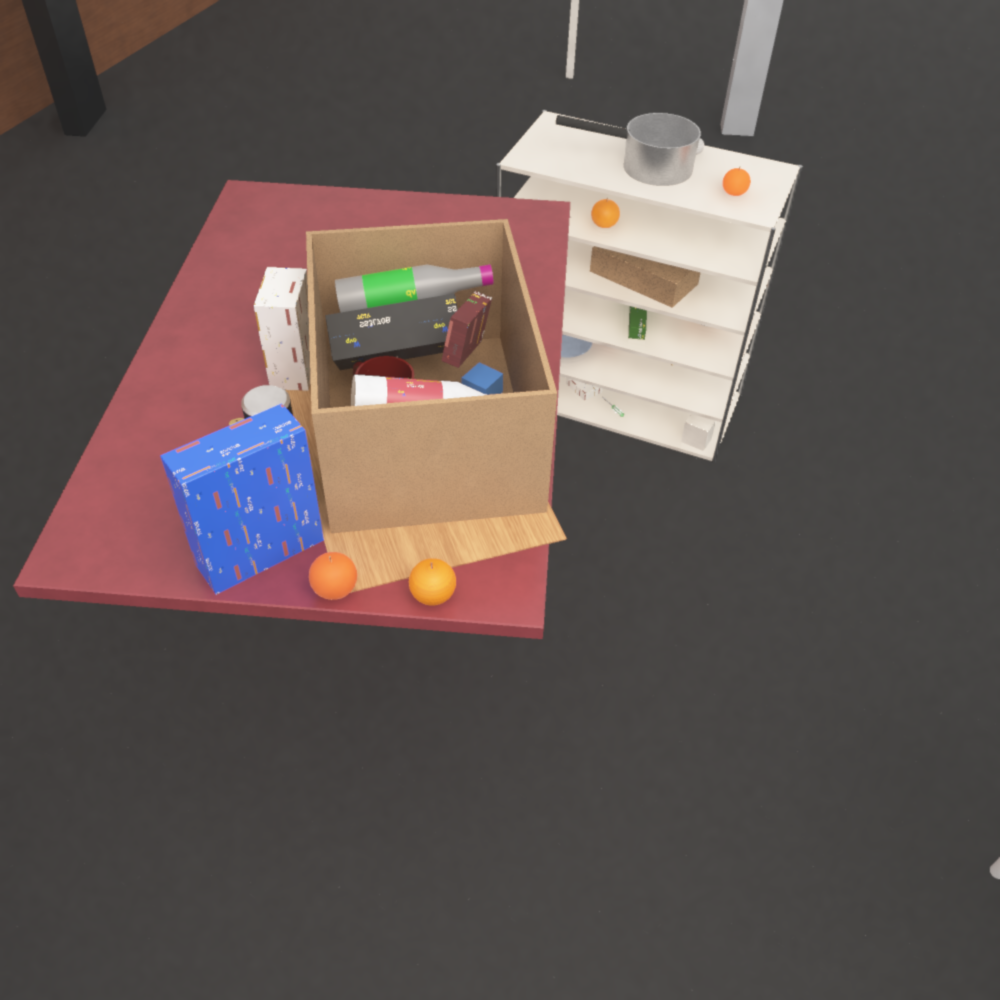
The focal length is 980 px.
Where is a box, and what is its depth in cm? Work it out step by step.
Pixel: (246, 496)
Edge pixels: (184, 526), (311, 471)
Size in pixels = sqrt((311 - 184)^2 + (526 - 471)^2) = 138 px
True size: about 16.7 cm
Distance from the camera = focal length * true size / size in pixels = 980 * 16.7 / 138 = 118.6 cm
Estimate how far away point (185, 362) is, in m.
1.583
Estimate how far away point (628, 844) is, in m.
1.970
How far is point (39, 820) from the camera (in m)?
1.978
